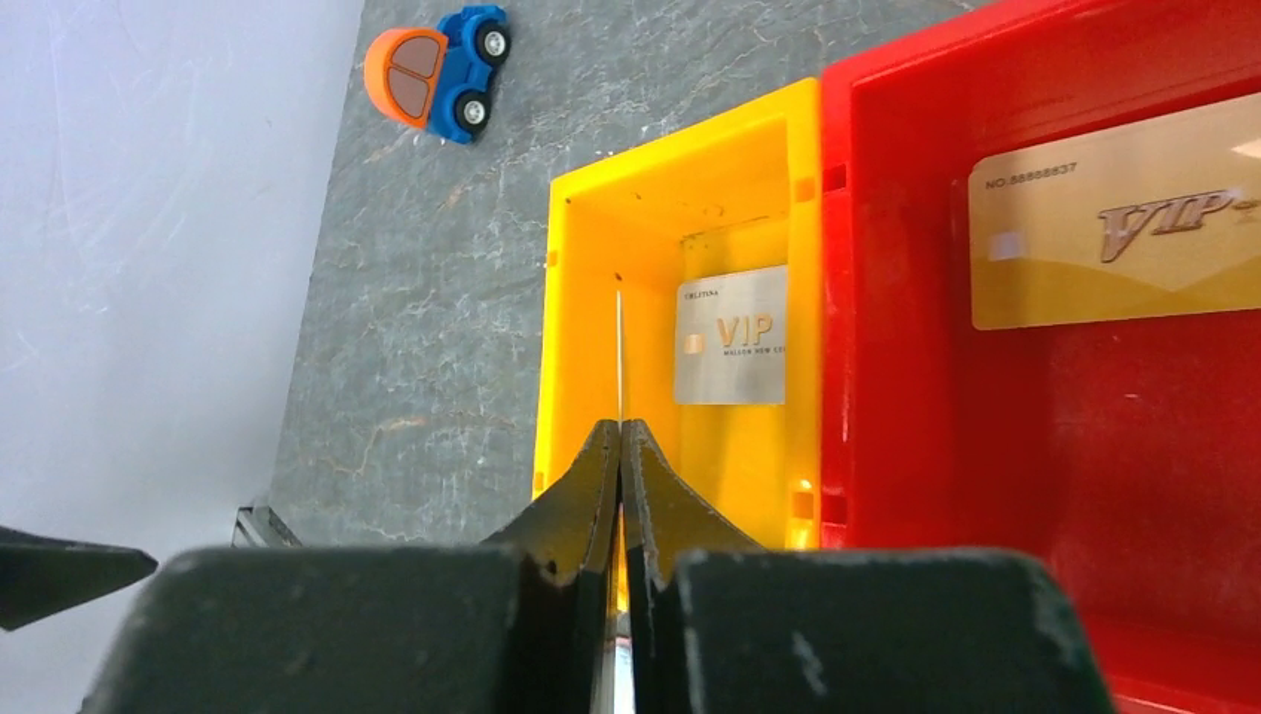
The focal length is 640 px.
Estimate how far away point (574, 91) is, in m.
0.393
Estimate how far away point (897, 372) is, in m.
0.186
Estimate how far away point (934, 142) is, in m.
0.200
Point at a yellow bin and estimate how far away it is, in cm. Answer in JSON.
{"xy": [693, 207], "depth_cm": 26.6}
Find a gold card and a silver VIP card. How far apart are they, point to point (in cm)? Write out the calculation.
Gold card: at (1114, 211), depth ~ 18.5 cm
Silver VIP card: at (729, 326), depth ~ 27.0 cm
Gap across the image ~ 10.3 cm
Depth gap = 27.0 - 18.5 = 8.5 cm
Total distance = sqrt(gap across the image**2 + depth gap**2) = sqrt(10.3**2 + 8.5**2) = 13.4 cm
